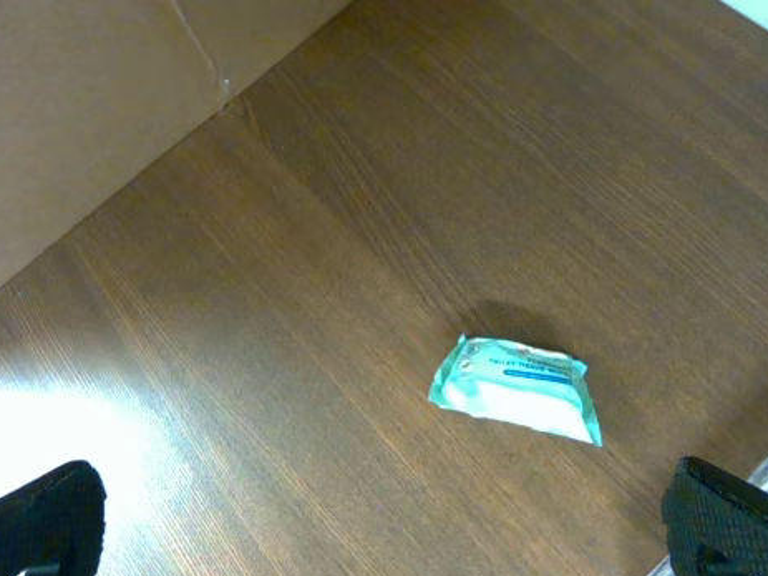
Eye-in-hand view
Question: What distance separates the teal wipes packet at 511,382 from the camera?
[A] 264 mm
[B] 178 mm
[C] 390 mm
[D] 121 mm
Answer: C

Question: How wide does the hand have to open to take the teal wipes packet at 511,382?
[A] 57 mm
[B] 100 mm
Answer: A

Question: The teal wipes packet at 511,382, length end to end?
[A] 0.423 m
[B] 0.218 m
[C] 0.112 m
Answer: C

